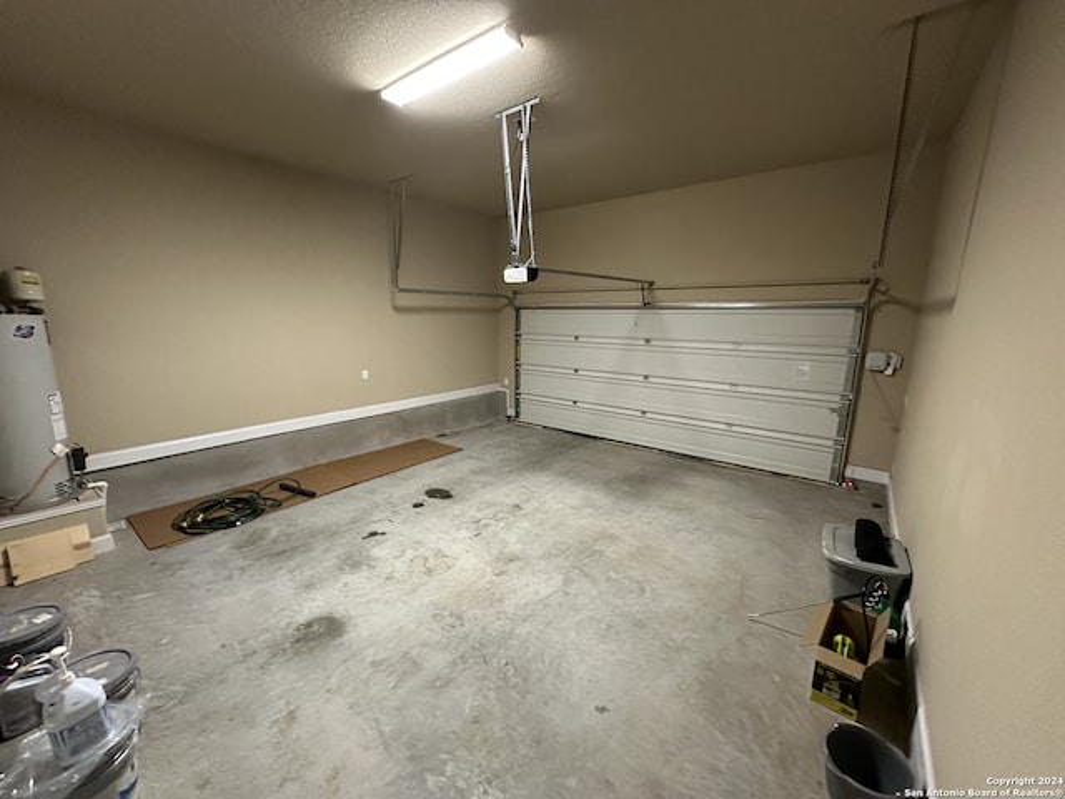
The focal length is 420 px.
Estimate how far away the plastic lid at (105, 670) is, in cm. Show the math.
Edges: (70, 669), (139, 669)
Physical size ≈ 27.4 cm
Size in pixels = 139 - 70 = 69 px
Depth = focal length * physical size / size in pixels = 420 * 27.4 / 69 = 166.8 cm
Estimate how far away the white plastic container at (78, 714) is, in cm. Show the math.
Edges: (58, 647), (72, 764)
Physical size ≈ 33.0 cm
Size in pixels = sqrt((72 - 58)^2 + (764 - 647)^2) = 118 px
Depth = focal length * physical size / size in pixels = 420 * 33.0 / 118 = 117.5 cm
